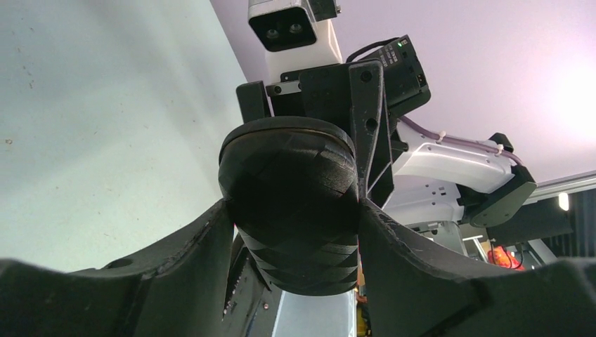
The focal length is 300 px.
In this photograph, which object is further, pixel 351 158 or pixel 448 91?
pixel 448 91

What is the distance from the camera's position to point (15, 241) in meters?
0.215

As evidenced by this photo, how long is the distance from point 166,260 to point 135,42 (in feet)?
1.346

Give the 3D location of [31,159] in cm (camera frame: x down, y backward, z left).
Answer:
(-0.8, -23.9, 21.4)

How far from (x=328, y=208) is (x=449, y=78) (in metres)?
0.692

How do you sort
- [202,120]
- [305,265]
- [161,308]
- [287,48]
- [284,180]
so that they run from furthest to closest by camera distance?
[202,120], [287,48], [305,265], [284,180], [161,308]

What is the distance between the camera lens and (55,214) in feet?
0.799

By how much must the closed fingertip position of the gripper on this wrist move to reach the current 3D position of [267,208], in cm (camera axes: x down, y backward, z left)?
(-0.2, 2.2, 1.2)

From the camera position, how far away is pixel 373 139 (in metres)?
0.200

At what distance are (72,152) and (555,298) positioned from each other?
336 millimetres

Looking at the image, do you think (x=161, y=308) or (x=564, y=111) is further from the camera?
(x=564, y=111)

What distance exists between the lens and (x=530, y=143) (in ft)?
2.412

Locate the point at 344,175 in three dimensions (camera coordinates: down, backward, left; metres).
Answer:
(0.002, -0.123, -0.018)

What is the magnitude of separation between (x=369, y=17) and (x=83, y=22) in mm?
538

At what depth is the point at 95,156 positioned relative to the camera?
0.292 m

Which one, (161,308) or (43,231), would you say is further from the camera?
(43,231)

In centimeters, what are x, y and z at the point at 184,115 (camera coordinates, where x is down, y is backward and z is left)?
(-8.0, -44.4, 17.0)

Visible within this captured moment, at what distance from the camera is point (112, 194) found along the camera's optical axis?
11.75 inches

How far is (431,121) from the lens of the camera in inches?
29.20

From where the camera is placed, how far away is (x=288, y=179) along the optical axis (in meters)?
0.120

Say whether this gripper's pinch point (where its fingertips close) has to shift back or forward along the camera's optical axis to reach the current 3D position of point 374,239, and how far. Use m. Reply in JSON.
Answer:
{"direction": "back", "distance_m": 0.047}

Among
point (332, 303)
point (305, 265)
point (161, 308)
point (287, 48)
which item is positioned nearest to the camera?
point (161, 308)

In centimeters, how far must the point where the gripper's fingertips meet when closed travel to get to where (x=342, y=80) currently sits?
11.3

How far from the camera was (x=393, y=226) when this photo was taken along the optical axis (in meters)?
0.103

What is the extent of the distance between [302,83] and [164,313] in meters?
0.191

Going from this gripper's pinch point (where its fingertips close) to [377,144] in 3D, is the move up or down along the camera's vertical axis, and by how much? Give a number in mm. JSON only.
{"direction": "up", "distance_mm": 36}

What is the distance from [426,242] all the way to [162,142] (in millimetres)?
369
